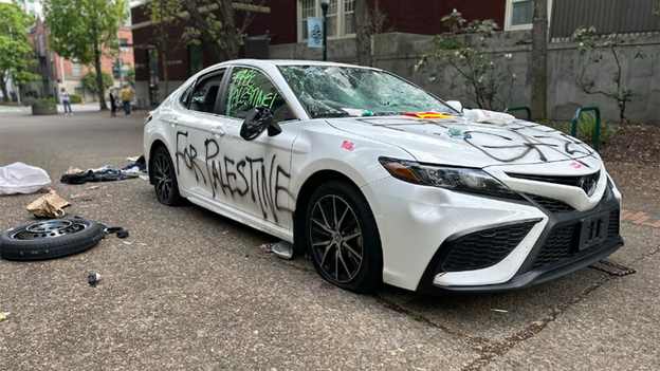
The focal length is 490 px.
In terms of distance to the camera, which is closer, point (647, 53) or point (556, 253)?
point (556, 253)

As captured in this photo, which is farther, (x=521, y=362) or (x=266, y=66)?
(x=266, y=66)

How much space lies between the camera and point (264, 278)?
352cm

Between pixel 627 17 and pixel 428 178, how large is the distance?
10.6 metres

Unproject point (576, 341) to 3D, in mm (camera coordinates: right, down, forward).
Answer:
(1322, 838, 2646)

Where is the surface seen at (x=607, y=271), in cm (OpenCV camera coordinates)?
(203, 63, 362)

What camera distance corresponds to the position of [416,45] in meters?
14.3

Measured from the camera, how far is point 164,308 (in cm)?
304

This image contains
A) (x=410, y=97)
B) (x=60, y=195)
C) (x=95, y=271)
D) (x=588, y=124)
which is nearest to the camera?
(x=95, y=271)

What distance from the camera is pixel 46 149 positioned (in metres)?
11.4

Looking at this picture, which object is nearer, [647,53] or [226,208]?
[226,208]

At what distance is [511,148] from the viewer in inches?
117

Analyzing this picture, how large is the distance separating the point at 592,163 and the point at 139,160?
23.3 feet

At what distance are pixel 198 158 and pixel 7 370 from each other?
99.7 inches

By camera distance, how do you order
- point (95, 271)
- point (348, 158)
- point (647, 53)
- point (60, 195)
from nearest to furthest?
point (348, 158) → point (95, 271) → point (60, 195) → point (647, 53)

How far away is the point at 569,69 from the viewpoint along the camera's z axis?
11.2 m

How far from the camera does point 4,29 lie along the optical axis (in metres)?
55.0

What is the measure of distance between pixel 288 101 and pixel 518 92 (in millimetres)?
9926

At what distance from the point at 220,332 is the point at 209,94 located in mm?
2674

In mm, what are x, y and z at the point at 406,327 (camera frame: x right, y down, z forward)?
(435, 804, 2807)

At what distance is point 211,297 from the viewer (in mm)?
3195

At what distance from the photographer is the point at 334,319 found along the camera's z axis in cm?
289

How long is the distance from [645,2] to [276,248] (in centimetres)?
1047
